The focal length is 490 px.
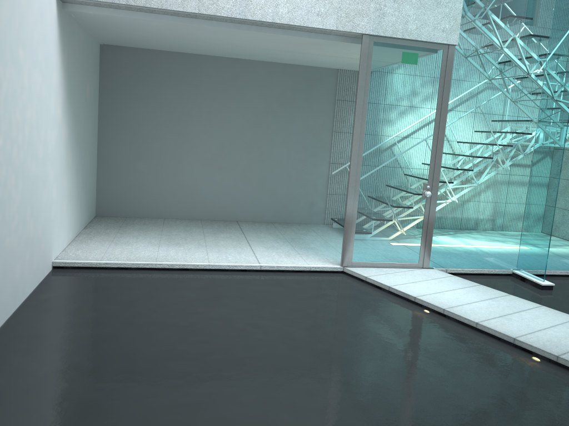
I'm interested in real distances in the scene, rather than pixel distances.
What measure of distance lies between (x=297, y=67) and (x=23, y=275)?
159 inches

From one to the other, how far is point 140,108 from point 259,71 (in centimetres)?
150

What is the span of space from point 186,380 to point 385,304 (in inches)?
71.3

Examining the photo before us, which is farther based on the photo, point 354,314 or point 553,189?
point 553,189

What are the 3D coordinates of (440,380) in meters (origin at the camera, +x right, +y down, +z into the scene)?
(0.82, 0.98, 2.60)

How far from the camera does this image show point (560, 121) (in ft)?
14.3

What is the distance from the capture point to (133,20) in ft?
13.6

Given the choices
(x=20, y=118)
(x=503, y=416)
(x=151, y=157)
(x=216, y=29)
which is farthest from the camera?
(x=151, y=157)

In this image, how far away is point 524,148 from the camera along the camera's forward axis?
15.3 ft

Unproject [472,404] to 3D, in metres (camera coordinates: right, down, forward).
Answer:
(0.91, 1.01, 2.38)

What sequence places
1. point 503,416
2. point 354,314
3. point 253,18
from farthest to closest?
point 253,18 > point 354,314 > point 503,416

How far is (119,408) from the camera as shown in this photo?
2.13 metres

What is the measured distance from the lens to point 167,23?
416cm

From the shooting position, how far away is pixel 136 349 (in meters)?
2.69

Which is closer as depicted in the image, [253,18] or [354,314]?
[354,314]

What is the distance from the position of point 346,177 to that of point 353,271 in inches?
90.2

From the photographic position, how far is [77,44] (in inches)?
176

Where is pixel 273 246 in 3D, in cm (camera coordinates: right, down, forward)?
(-11, 51, 505)

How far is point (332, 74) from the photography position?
620 centimetres

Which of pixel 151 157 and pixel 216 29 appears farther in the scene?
pixel 151 157

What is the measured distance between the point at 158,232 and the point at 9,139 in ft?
8.38

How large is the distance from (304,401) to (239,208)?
4053 millimetres

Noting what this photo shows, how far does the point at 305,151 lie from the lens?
6.28m
